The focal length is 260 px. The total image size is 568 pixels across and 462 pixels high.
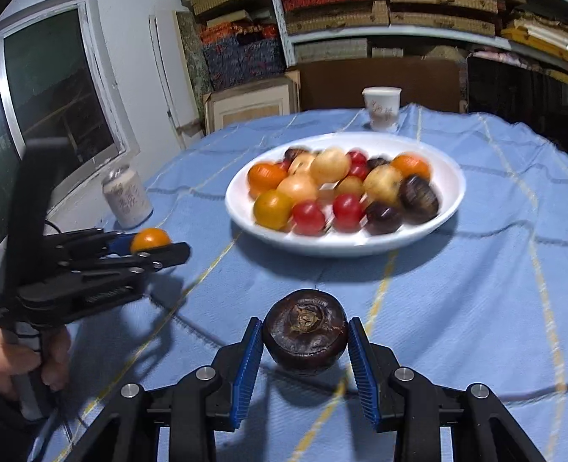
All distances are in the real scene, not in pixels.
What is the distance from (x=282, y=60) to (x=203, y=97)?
1.870 ft

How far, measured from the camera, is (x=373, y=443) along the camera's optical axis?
9.7 centimetres

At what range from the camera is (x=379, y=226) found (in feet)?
0.671

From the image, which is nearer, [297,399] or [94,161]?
[297,399]

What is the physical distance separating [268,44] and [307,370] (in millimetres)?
1650

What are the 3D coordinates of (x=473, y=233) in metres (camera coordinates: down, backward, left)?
(-0.002, -0.199, -0.178)

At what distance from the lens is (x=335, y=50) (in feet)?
3.681

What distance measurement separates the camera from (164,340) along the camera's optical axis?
0.186 meters

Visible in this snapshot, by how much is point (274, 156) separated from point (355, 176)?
135mm

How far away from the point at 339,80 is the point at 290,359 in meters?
1.383

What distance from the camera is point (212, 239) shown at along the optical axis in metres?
0.283

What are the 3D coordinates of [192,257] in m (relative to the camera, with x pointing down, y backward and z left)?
(0.026, -0.266, 0.099)

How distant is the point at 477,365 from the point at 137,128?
62.99 inches

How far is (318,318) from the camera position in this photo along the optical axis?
114 mm

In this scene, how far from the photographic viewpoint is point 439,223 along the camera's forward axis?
171mm

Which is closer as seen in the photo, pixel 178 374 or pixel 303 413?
pixel 303 413

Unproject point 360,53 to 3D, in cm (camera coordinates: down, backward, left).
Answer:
(-93.5, -108.1, -36.3)

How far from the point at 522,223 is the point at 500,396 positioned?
17.1cm

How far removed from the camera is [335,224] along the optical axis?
8.96 inches

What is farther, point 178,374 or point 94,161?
point 94,161

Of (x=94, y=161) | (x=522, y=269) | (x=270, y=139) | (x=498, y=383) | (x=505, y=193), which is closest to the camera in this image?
(x=498, y=383)

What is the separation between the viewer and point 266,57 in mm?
1311

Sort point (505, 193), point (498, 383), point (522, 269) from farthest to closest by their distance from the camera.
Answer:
point (505, 193) → point (522, 269) → point (498, 383)
